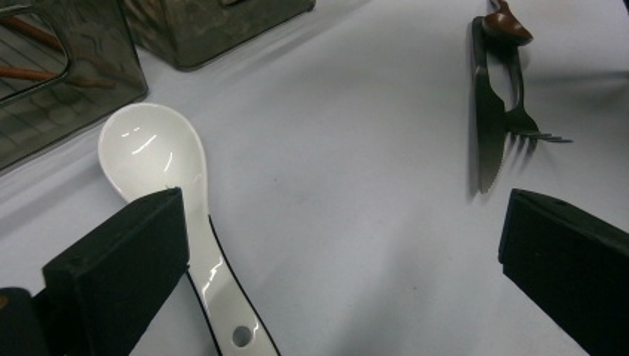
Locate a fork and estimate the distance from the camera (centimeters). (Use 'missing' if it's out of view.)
(522,111), 21 centimeters
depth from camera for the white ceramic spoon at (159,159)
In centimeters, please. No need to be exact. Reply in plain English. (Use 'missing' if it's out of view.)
Maybe 15 centimeters.
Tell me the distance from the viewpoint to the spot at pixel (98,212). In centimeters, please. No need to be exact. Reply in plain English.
Roughly 14 centimeters from the viewpoint.
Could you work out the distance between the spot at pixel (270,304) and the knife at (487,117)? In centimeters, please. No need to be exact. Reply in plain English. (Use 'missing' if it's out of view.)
roughly 17 centimeters
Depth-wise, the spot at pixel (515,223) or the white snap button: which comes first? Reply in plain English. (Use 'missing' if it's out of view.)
missing
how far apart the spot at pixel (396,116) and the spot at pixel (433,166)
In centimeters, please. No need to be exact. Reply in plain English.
Around 4 centimeters, point to point.
